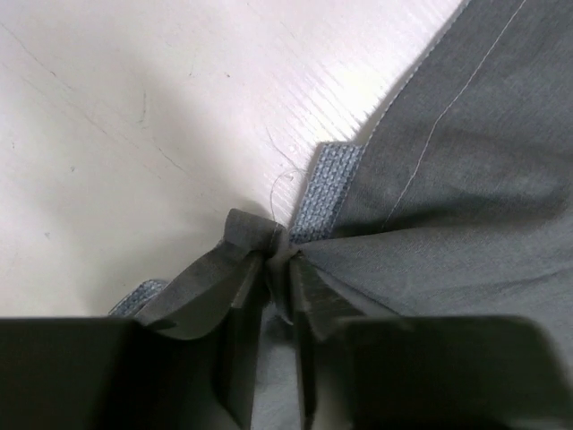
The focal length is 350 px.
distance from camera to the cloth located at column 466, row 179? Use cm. 14.6 cm.
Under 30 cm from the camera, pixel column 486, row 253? Yep.
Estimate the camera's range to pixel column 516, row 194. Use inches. 5.8 in.
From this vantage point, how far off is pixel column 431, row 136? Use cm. 14.7 cm.
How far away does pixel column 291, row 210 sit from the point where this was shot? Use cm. 15.6 cm.
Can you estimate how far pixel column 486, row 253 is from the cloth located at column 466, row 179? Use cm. 3.3 cm.
